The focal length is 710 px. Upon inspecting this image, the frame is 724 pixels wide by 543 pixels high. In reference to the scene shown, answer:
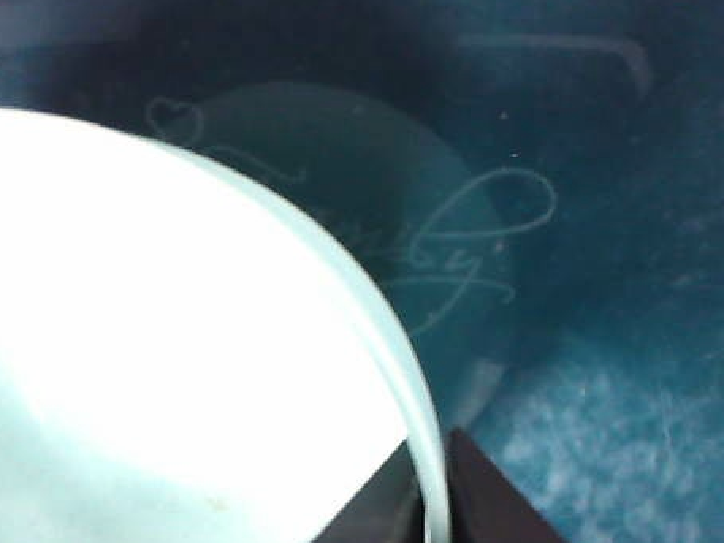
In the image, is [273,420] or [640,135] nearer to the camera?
[640,135]

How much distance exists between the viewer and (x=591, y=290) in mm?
136

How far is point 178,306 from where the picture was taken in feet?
0.48

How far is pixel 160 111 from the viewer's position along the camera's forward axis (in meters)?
0.15

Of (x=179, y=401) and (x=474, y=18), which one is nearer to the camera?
(x=474, y=18)

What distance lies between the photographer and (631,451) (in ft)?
0.47

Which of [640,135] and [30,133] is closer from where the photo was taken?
[30,133]

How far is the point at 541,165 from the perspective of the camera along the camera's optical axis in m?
0.13

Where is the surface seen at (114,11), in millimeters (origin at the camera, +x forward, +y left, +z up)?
(146, 48, 50)

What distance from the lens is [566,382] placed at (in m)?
0.14

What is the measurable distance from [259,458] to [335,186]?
59mm

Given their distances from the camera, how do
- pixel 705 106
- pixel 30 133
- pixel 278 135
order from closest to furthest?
1. pixel 30 133
2. pixel 705 106
3. pixel 278 135

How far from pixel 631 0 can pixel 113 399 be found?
0.417 ft

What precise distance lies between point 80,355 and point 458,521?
0.297 ft

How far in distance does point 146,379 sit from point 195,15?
0.07 meters

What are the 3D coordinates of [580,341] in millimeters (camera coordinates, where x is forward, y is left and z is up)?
(139, -44, -14)

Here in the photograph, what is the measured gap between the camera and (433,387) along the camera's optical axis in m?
0.15

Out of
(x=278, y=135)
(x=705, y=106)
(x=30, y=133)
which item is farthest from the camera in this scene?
(x=278, y=135)

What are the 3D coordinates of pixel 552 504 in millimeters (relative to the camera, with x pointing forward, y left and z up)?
(149, -40, -50)

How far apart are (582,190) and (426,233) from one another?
31mm

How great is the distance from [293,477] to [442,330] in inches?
1.68

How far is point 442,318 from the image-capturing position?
0.14 m

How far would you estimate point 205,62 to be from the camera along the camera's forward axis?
0.14 meters
